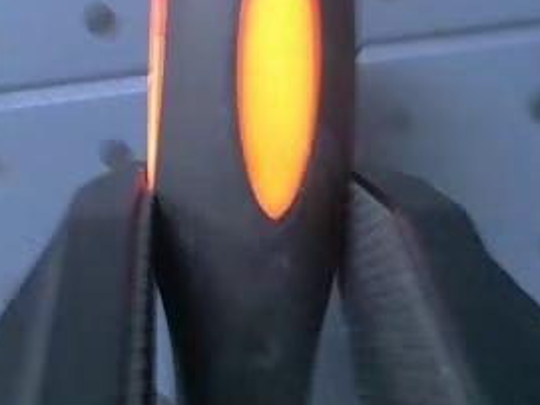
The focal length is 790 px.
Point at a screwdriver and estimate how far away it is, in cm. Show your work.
Position in the image: (252, 22)
Edges: (154, 201), (345, 201)
Span in pixels = 345 - 154 = 191 px
Actual span ≈ 2.2 cm
Distance = focal length * actual span / span in pixels = 790 * 2.2 / 191 = 9.1 cm
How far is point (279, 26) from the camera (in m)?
0.085
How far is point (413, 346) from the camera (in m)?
0.070
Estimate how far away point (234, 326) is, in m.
0.086
